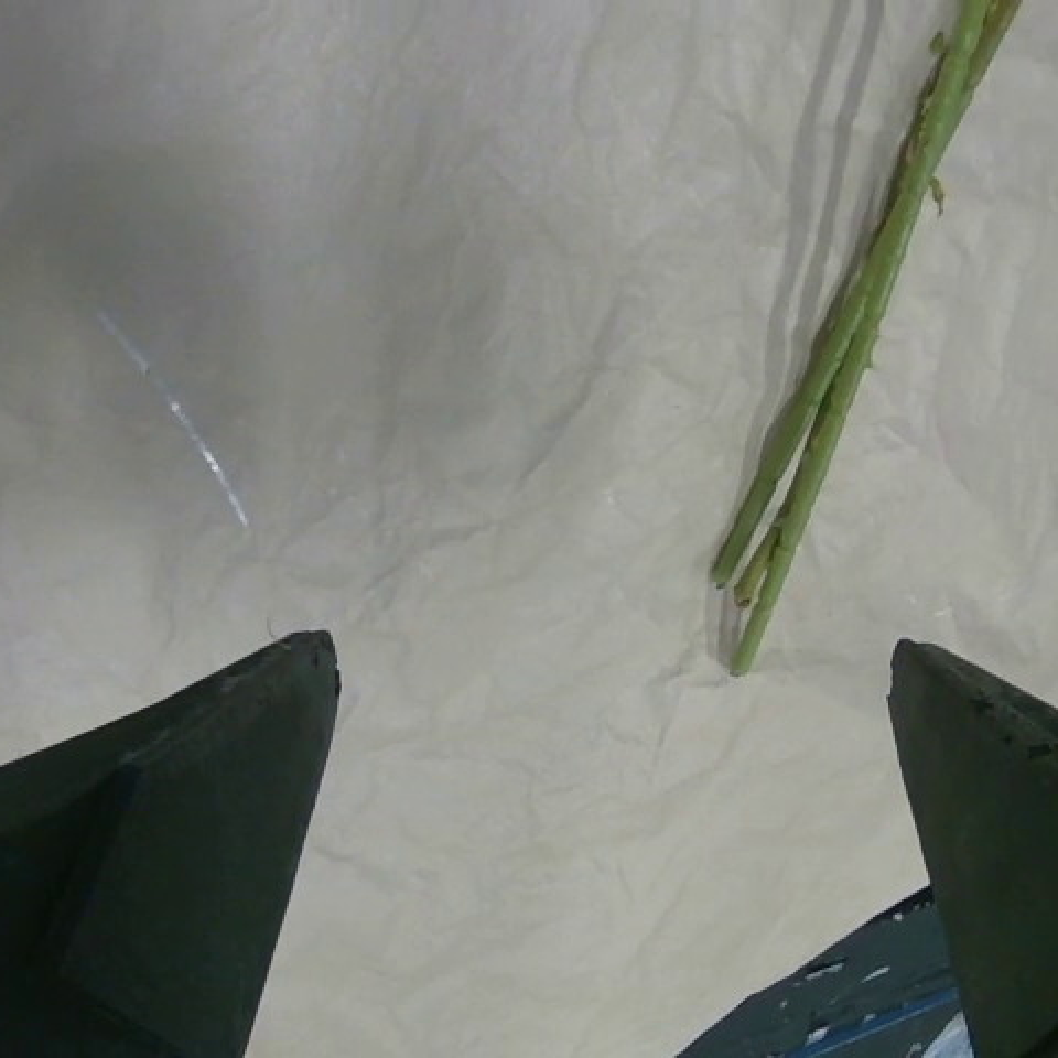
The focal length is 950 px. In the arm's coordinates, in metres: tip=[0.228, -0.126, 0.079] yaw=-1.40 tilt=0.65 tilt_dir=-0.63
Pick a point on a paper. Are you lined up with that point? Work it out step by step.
Paper: at (252, 318)
Where the gripper would land if lowered straight down: (453, 497)
Error right in the image ~ -0.035 m
Error up in the image ~ 0.043 m
Image right, in the arm's axes = (cos(yaw), sin(yaw)) = (cos(-1.40), sin(-1.40)) = (0.170, -0.985)
Image up, in the arm's axes = (-sin(yaw), cos(yaw)) = (0.985, 0.170)
Move = error right * image right + error up * image up = -0.035 * (0.170, -0.985) + 0.043 * (0.985, 0.170) = (0.036, 0.042) m
Goal = tip + move = (0.228, -0.126) + (0.036, 0.042) = (0.264, -0.084) m
Distance to move = sqrt(0.036**2 + 0.042**2) = 0.055 m
Lined up (within 0.02 m)? 0.055 >= 0.02, so no
